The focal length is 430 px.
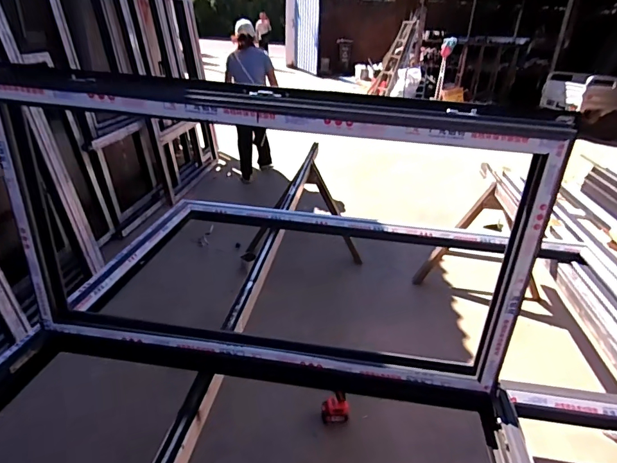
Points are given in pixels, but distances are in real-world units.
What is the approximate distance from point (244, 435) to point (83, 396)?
0.735 metres

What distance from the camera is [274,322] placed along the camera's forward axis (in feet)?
8.099

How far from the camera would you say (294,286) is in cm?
262.1

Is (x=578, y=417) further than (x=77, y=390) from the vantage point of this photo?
No

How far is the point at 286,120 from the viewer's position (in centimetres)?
79.7

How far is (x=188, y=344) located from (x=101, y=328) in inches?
9.86

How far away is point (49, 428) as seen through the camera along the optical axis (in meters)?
1.861

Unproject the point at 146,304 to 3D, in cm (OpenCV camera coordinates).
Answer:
(-79.2, 35.5, 212.3)

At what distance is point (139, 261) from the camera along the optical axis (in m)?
1.626

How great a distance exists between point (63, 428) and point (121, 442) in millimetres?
254

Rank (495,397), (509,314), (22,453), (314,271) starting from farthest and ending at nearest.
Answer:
(314,271) > (22,453) > (495,397) > (509,314)

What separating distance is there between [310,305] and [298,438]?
79.5 centimetres

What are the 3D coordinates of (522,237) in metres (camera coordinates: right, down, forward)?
(0.422, 0.012, 0.832)

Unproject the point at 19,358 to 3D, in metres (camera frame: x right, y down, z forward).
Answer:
(-0.726, 0.320, 1.102)

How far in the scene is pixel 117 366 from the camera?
78.77 inches

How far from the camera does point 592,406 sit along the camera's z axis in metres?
1.040

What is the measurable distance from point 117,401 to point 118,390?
1.94 inches

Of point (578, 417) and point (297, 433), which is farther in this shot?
point (297, 433)

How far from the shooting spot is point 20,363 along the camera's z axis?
1.105 m

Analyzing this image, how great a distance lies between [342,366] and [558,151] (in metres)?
0.661

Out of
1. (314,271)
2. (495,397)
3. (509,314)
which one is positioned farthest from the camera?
(314,271)

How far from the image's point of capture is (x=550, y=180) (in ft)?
2.563

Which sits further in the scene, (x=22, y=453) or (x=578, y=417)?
(x=22, y=453)
